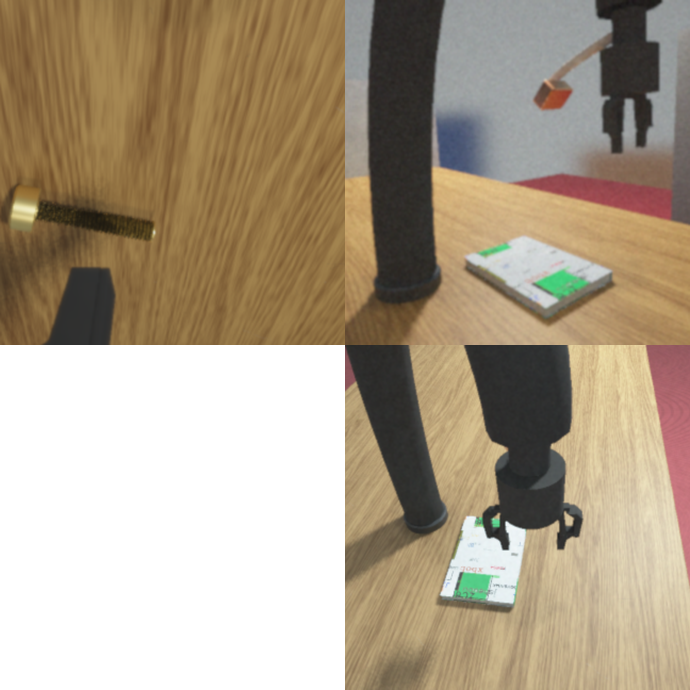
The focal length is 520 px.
A string stretched from the spot at [113, 267] to the bolt at [33, 210] would measure 11.1 cm.
Of the bolt at [33, 210] and the spot at [321, 245], the shallower in depth is the bolt at [33, 210].
In this image, the depth of the spot at [179, 63] is roughly 28.8 cm.
The camera sees the spot at [223, 4] at a depth of 26.3 cm.
The spot at [137, 177] lies at roughly 35.0 cm from the camera.
The distance between the camera and the spot at [113, 267] comes out to 42.4 cm.
The spot at [221, 274] sits deeper in the scene than the spot at [317, 94], by 13.1 cm.
The straight-line distance between the spot at [179, 63] and the spot at [317, 94] is 8.4 cm.
